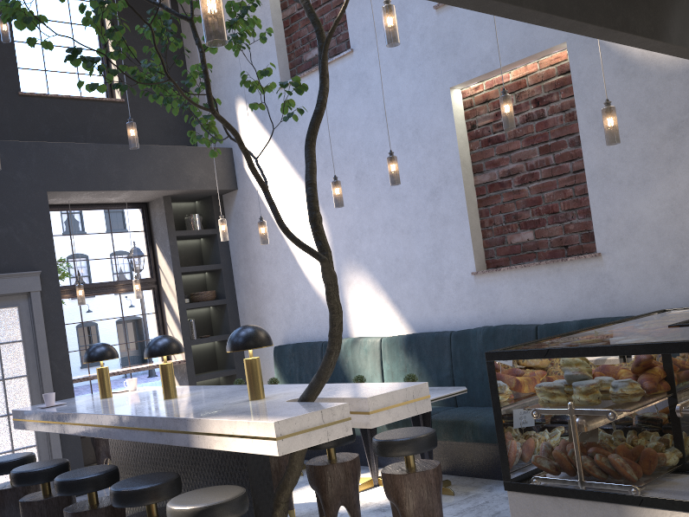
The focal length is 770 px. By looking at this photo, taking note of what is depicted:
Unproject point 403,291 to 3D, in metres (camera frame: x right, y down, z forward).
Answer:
(0.56, 0.31, 7.19)

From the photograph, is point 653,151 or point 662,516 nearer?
point 662,516

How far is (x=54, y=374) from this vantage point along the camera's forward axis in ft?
24.4

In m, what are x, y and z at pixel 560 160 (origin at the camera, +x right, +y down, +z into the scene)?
(1.69, -0.76, 6.03)

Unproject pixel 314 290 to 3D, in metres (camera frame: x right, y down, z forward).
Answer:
(-0.32, 0.34, 8.18)

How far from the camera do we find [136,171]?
27.2 feet

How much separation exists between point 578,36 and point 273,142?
380 centimetres

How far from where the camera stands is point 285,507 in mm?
4104

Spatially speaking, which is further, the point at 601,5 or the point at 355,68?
the point at 355,68

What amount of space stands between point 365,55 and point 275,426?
487 centimetres

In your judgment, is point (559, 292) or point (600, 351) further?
point (559, 292)

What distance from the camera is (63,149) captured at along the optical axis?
781 cm

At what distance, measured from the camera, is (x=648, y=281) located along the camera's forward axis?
539 centimetres

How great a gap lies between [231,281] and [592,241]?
4759 mm

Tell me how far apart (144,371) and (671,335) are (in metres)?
7.47

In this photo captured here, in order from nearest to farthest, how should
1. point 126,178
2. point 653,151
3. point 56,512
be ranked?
1. point 56,512
2. point 653,151
3. point 126,178

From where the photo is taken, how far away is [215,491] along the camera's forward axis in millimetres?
3516

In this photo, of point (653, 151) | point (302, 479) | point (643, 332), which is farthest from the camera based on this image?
point (302, 479)

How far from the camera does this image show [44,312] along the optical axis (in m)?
7.45

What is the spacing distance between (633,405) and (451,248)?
466 cm

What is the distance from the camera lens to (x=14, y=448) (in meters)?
7.09

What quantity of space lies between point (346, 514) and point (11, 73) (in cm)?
598

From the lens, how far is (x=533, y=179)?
6222 millimetres
